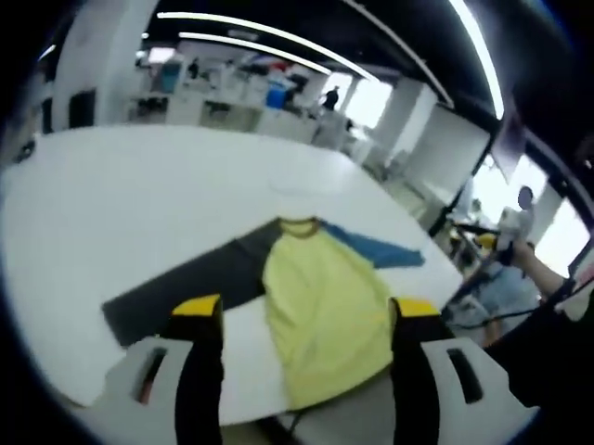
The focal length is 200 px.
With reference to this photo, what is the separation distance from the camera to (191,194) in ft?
1.56

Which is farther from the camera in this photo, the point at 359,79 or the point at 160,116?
the point at 359,79

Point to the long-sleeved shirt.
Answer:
[325,311]

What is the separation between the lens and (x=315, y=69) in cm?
469.3

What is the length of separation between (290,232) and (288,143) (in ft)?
2.64

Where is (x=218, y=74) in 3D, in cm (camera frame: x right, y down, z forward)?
(-240.0, -393.9, 402.1)

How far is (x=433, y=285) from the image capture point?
1.819 ft

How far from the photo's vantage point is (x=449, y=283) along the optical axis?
59.4 centimetres

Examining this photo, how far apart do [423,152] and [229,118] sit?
15.536ft

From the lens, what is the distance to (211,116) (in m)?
3.71

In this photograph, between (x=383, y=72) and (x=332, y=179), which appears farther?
(x=383, y=72)

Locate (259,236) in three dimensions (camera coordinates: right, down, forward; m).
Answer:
(-0.108, 0.048, 0.456)

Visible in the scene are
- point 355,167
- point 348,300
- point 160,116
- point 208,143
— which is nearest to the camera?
point 348,300

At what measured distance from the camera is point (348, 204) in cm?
77.3

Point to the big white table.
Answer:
[121,213]

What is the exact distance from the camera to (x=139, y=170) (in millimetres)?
453

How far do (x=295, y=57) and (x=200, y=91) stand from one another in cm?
401.1

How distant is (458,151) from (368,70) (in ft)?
10.39

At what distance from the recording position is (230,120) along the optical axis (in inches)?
150.37
